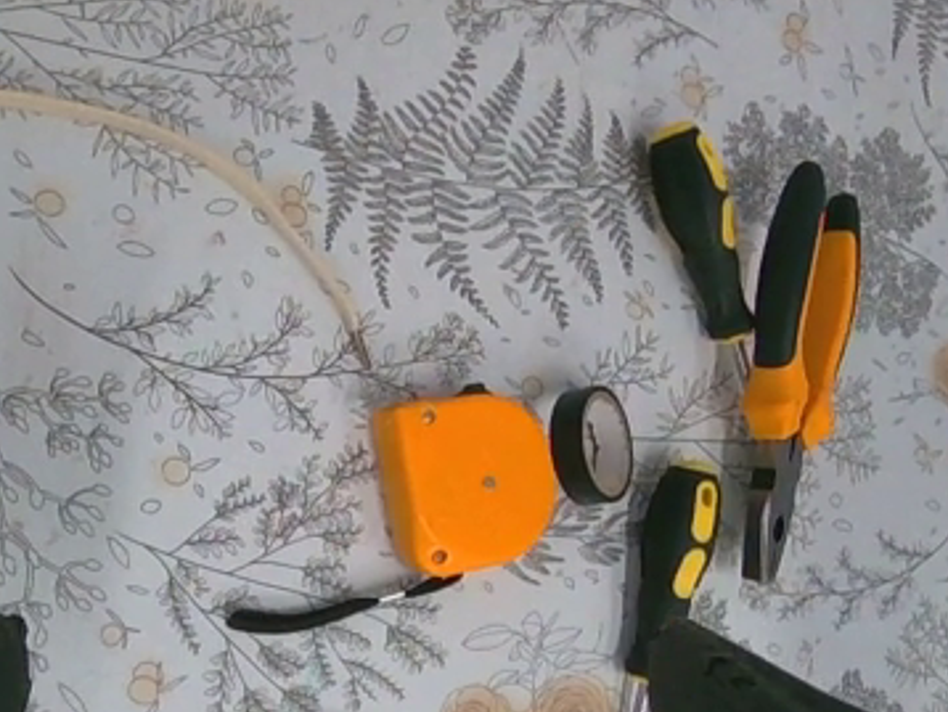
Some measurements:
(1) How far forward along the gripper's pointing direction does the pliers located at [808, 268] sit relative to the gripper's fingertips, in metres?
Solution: Roughly 0.232 m
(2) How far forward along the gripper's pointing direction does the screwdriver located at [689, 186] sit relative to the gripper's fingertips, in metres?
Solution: Roughly 0.250 m
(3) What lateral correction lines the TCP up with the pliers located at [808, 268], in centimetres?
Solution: Right: 17.3 cm
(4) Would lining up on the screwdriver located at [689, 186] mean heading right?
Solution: Yes
